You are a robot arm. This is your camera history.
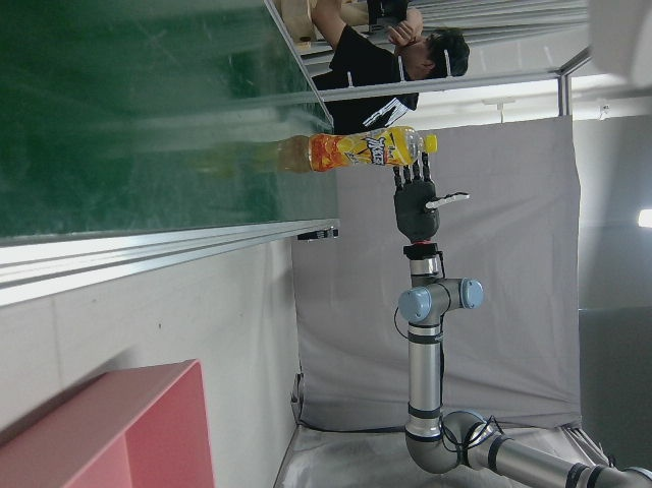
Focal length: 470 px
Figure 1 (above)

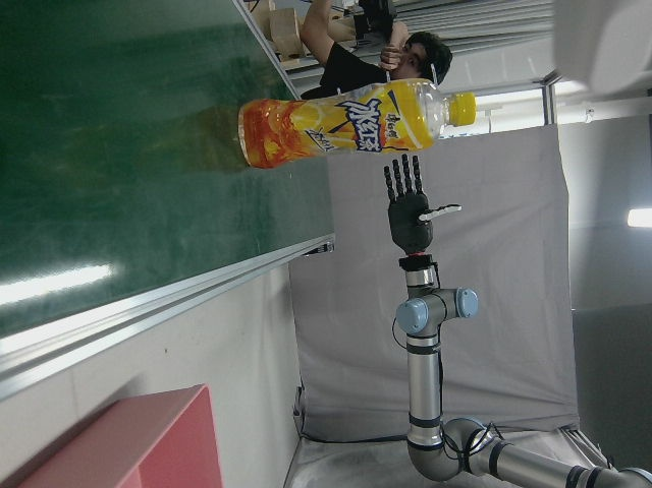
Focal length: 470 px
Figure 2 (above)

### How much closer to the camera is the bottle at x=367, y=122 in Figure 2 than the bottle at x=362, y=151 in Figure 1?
1.6 ft

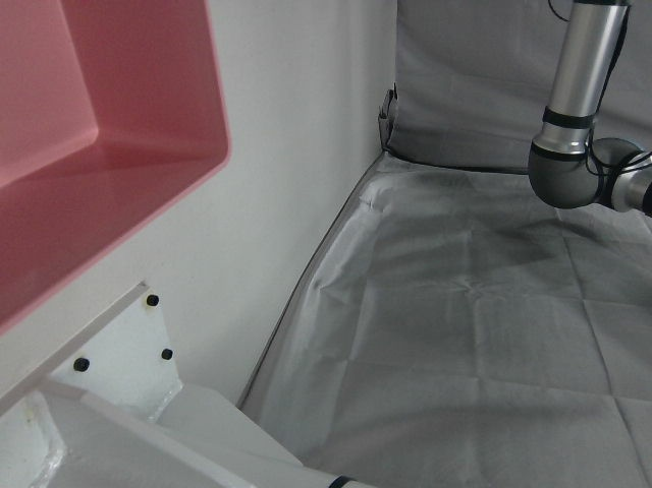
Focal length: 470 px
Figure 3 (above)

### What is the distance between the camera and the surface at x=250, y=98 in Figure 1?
1.4 ft

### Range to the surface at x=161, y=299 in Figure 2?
0.8 ft

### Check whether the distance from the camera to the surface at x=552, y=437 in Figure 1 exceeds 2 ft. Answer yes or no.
yes

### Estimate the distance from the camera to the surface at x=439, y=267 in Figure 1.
3.9 ft

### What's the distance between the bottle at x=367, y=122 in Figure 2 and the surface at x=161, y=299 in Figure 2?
0.8 ft

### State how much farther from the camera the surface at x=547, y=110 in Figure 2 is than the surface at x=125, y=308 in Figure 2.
4.3 ft

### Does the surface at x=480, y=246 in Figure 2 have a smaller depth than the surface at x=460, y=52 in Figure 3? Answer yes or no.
no

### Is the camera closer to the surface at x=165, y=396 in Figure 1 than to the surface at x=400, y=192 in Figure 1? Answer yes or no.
yes

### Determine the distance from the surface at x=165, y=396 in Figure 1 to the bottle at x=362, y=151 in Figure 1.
1.8 ft

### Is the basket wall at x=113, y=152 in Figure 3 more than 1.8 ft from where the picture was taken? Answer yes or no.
no

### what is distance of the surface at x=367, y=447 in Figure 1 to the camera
4.7 ft

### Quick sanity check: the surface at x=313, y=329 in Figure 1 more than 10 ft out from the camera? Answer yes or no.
no

